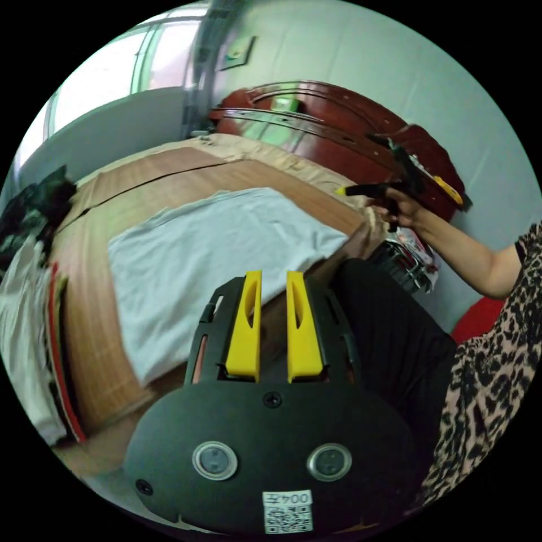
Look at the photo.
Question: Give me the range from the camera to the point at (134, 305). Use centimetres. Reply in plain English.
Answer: 29.5 centimeters or so.

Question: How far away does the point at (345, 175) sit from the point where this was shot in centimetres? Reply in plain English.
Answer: Somewhere near 98.2 centimeters.

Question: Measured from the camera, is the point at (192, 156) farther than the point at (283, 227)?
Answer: Yes

